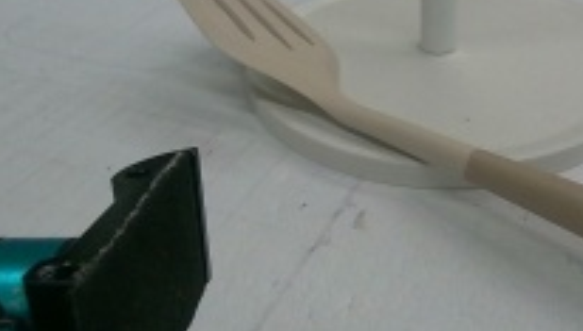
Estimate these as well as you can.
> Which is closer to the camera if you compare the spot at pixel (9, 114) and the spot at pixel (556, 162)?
The spot at pixel (556, 162)
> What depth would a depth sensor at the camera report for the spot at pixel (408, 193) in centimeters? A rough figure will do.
About 25 centimetres
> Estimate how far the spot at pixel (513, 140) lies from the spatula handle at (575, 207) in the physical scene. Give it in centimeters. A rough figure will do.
About 6 centimetres
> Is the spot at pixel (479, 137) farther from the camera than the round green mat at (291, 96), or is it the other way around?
Round green mat not visible
